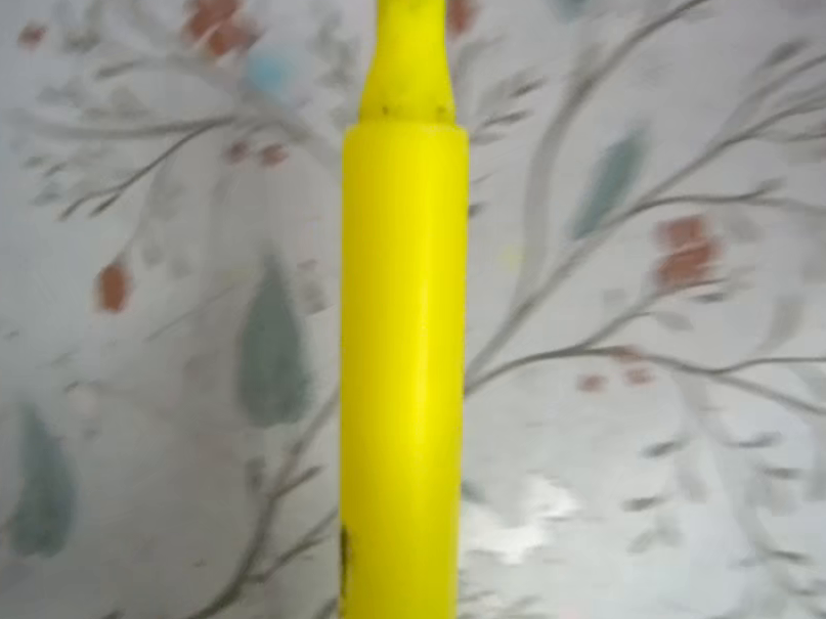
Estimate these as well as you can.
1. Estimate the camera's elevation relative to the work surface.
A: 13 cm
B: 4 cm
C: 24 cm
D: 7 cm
A
